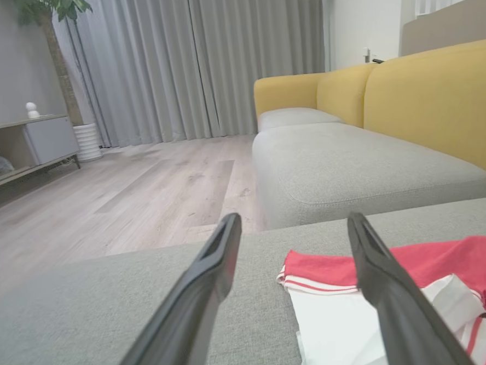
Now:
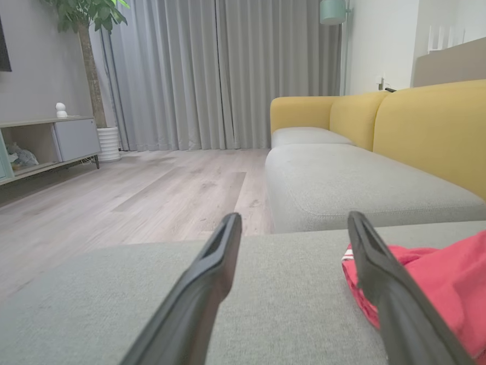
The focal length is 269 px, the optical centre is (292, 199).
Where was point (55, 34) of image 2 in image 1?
[16, 28]
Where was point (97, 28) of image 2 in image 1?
[60, 18]
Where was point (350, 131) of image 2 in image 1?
[339, 109]
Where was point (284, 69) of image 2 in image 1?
[265, 48]
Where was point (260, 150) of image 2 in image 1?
[247, 136]
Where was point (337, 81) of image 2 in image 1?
[321, 57]
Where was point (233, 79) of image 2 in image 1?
[213, 63]
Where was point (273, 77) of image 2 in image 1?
[254, 57]
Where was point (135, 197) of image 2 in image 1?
[119, 195]
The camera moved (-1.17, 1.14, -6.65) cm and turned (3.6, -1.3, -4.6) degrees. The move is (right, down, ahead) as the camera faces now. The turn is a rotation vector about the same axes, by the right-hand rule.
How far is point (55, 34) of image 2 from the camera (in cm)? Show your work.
Match in image 1: (16, 28)
Lens distortion: too large to triangulate
Estimated depth ≈ 234.3 cm
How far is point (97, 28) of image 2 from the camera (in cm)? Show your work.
Match in image 1: (60, 18)
Lens distortion: too large to triangulate
Estimated depth ≈ 243.8 cm
